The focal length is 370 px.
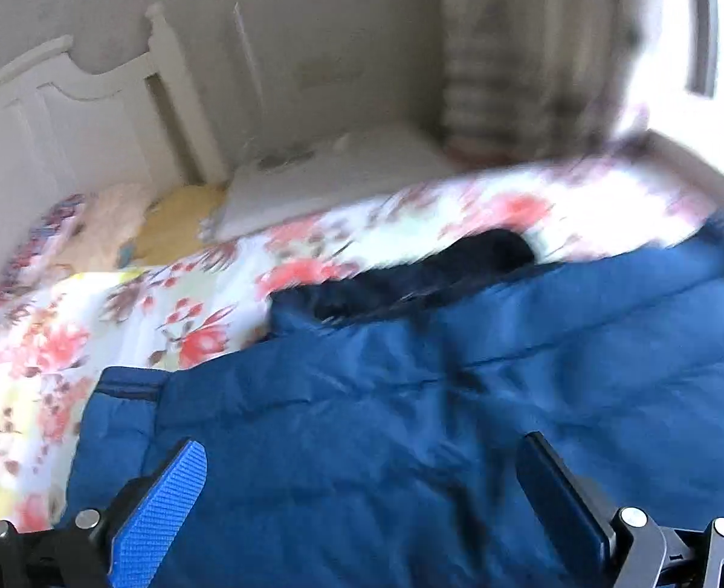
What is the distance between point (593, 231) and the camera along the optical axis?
0.962 ft

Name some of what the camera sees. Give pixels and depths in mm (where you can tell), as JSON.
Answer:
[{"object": "white nightstand", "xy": [336, 172], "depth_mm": 800}, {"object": "curtain", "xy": [512, 39], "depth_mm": 583}, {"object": "flowered bedsheet", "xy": [28, 371]}, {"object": "large blue padded jacket", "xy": [481, 450]}, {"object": "white headboard", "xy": [28, 136]}]

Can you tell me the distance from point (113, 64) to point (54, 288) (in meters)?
0.737

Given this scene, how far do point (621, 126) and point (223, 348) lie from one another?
0.533 m

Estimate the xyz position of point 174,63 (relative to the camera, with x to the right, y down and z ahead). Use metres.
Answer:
(-0.471, -0.607, 0.725)

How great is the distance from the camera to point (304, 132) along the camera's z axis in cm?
97.1

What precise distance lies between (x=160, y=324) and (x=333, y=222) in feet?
0.642

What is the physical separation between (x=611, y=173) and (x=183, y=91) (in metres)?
0.957

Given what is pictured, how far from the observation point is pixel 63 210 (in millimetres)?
727

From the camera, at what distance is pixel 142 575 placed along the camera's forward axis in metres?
0.054

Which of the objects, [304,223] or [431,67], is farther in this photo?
[431,67]

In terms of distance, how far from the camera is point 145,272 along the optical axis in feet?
1.268

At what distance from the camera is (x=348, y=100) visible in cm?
94.2

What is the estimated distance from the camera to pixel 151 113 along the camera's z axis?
79.7 cm

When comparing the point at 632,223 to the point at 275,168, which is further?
the point at 275,168

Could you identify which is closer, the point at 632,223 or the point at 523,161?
the point at 632,223

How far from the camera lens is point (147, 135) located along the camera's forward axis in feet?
2.722

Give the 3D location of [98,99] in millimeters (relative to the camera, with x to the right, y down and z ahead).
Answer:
(-711, -560, 717)
